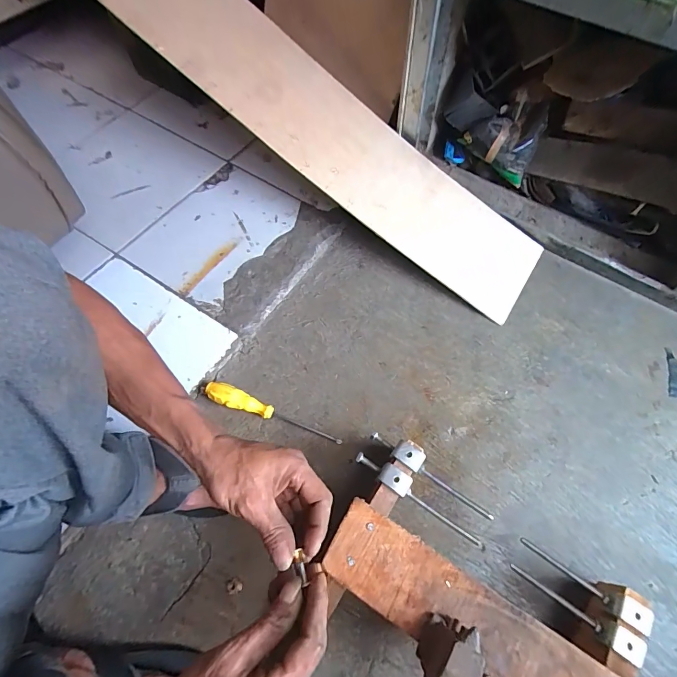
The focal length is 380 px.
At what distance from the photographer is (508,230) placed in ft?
2.31

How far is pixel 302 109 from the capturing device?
0.67m

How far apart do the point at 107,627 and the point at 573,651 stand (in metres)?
0.53

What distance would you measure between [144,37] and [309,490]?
0.73 meters

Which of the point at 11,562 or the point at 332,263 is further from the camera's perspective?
the point at 332,263

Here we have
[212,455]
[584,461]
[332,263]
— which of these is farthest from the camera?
[332,263]

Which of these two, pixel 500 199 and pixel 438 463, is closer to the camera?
pixel 438 463

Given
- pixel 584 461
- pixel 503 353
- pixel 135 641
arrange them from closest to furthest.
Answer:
1. pixel 135 641
2. pixel 584 461
3. pixel 503 353

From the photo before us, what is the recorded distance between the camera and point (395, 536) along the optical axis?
42.4 cm

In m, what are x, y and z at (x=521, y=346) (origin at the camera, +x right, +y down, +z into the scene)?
(0.320, 0.013, 0.631)

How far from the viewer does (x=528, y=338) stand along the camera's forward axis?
637mm

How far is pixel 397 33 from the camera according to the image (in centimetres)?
91.8

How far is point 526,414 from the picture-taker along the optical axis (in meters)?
0.58

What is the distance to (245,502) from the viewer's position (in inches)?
13.20

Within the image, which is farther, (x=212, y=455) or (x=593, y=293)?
(x=593, y=293)

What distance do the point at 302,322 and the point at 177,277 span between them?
23.8cm

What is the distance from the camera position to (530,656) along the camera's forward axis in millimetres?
370

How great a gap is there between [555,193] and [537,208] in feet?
0.14

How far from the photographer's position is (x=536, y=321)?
25.63 inches

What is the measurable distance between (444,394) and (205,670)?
0.44 m

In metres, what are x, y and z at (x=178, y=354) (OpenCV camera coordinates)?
(-0.254, 0.023, 0.640)

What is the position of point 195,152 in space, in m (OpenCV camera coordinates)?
(-0.304, -0.404, 0.838)

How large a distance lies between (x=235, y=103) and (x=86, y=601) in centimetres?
74.5
